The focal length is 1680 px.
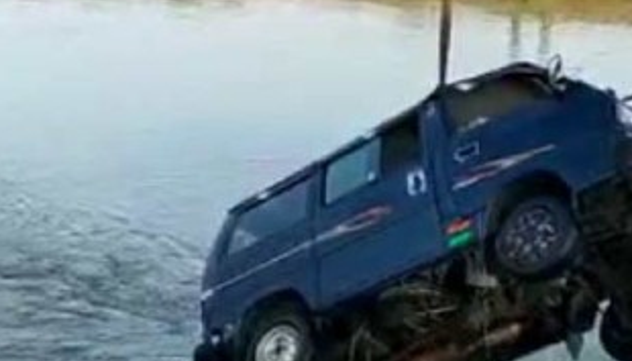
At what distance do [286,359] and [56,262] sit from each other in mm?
5732

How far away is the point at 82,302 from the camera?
16.6m

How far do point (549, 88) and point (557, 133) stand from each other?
0.40m

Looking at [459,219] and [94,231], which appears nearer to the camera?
[459,219]

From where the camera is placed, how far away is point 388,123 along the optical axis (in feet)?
41.2

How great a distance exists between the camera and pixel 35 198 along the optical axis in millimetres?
21218

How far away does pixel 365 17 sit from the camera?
1776 inches

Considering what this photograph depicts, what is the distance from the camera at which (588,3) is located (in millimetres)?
52072

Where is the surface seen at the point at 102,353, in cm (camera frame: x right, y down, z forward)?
(-189, 154, 1497)

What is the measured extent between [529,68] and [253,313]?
2.95 meters

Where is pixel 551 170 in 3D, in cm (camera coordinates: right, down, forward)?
(162, -7, 1153)

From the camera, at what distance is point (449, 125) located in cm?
1206

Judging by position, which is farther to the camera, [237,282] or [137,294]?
[137,294]

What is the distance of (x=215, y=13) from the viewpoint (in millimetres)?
44203

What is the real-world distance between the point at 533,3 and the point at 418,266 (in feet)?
131

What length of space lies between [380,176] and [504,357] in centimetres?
205

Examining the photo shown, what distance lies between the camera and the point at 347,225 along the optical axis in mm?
12570

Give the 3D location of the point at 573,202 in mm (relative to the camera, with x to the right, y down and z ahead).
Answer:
(1779, 154, 11520)

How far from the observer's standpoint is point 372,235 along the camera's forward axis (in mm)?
12441

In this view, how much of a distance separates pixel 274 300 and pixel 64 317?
11.9ft
